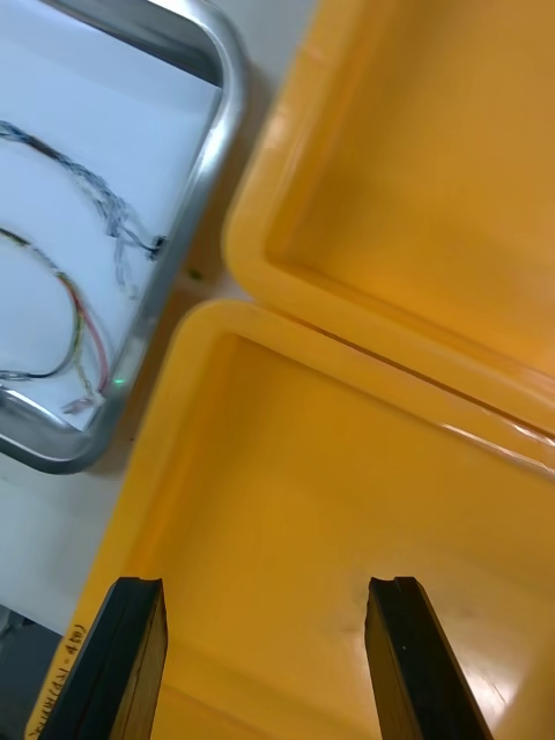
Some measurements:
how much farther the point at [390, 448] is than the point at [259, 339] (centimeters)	7.0
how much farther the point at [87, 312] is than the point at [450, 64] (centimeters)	5.2
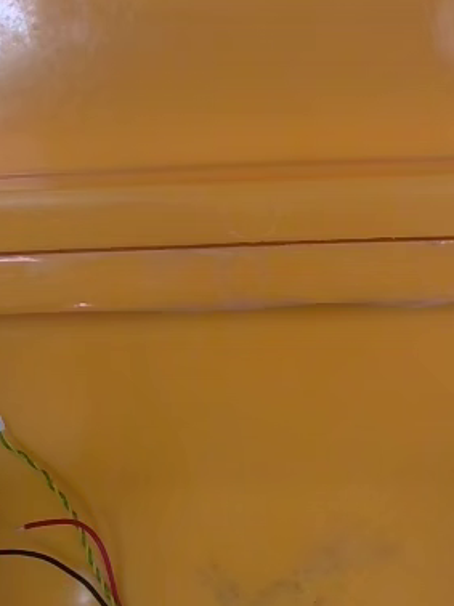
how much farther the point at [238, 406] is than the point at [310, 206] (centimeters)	8.0
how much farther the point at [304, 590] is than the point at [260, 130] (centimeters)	3.3
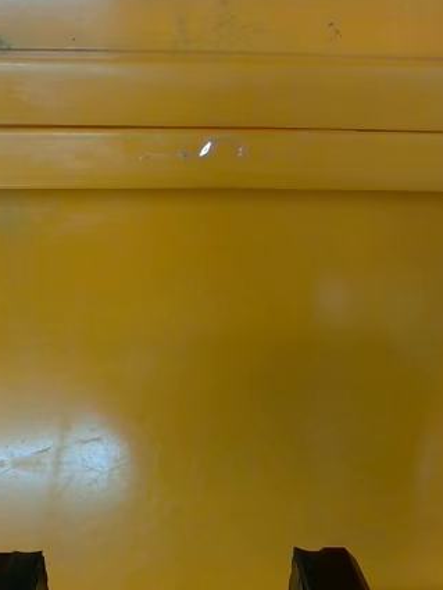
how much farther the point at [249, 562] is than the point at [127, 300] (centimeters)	6.2
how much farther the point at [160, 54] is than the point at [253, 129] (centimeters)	5.0
